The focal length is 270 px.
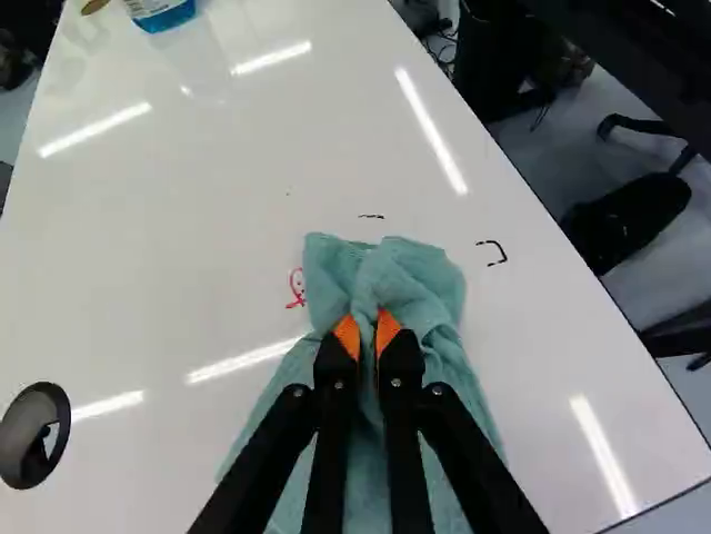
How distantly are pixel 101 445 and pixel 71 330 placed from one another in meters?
0.118

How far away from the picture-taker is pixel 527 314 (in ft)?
0.678

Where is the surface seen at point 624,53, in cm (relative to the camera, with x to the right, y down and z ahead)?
(47.9, -41.5, 46.3)

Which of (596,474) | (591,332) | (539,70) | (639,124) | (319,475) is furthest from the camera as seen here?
(539,70)

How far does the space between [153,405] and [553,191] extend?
4.549 feet

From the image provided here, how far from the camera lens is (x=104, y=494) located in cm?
19.6

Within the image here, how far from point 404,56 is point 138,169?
35.8cm

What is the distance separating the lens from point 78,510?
19.4cm

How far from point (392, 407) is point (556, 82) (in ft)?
5.744

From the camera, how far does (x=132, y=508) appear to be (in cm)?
19.1

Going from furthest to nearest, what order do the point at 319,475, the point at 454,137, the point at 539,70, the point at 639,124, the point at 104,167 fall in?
the point at 539,70 > the point at 639,124 > the point at 104,167 > the point at 454,137 > the point at 319,475

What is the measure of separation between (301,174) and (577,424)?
0.318 m

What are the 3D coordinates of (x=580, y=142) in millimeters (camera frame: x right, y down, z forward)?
(960, -606, 1166)

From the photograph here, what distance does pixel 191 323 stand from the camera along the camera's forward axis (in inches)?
9.37

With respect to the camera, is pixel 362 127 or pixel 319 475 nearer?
pixel 319 475

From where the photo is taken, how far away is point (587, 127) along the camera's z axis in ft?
3.901

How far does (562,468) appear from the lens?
0.556 ft

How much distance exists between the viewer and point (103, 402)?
0.729 ft

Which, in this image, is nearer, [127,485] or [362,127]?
[127,485]

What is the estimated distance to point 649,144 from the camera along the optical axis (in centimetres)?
112.1

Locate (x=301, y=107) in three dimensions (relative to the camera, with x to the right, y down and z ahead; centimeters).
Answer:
(-7.8, -20.8, 32.0)

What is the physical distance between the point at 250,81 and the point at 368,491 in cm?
46.0

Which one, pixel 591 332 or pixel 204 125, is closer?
pixel 591 332
